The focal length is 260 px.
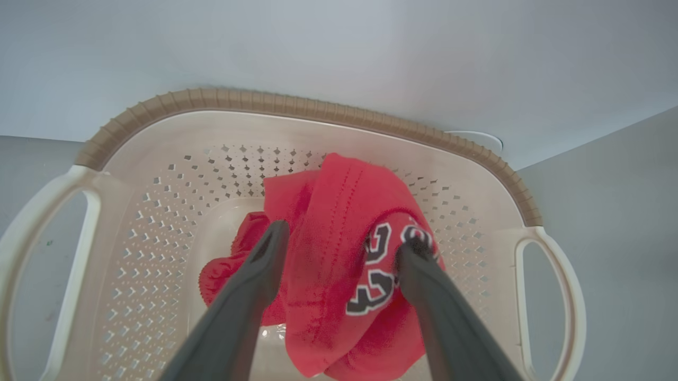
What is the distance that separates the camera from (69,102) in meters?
0.193

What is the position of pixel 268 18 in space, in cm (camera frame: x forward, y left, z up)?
(12.7, 3.6, 9.6)

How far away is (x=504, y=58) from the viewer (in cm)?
15.0

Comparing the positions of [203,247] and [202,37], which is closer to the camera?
[202,37]

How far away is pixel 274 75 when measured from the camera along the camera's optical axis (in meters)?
0.169

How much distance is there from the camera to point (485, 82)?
172 millimetres

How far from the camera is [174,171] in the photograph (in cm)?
24.3

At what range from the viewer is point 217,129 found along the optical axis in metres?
0.212

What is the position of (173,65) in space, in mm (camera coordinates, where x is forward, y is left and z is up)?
(158, 106, 90)

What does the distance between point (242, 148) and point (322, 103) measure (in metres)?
0.090

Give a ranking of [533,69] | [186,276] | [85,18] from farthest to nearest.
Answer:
[186,276], [533,69], [85,18]

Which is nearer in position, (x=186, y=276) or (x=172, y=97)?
(x=172, y=97)

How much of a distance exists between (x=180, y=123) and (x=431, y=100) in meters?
0.194

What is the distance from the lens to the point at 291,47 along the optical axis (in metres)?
0.145

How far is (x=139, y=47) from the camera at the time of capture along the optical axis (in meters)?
0.144

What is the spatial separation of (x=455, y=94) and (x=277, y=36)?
0.419 feet

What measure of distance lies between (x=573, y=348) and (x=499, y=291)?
0.061 metres

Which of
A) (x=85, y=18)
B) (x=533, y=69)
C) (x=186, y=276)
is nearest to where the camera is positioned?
(x=85, y=18)

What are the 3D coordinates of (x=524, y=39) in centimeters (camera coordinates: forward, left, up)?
(13.6, -10.1, 9.2)

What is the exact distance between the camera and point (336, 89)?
0.595 ft

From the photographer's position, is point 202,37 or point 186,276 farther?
point 186,276

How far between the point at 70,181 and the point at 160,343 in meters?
0.173

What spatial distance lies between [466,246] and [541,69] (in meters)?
0.139
